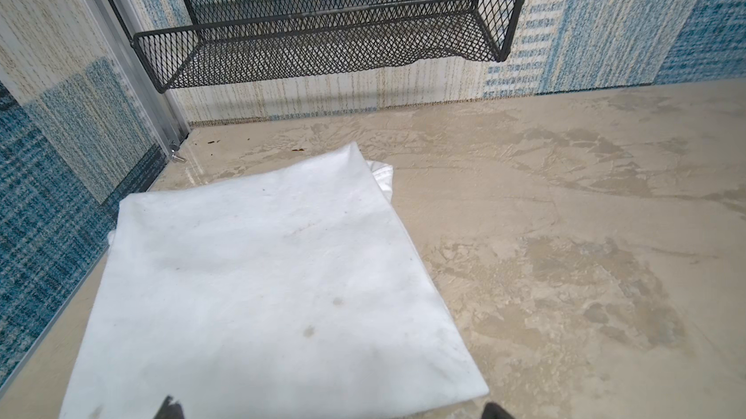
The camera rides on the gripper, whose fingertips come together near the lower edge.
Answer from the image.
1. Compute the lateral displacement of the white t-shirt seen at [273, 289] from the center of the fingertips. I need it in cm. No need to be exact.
3 left
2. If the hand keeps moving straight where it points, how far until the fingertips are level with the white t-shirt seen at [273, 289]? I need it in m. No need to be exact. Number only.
0.10
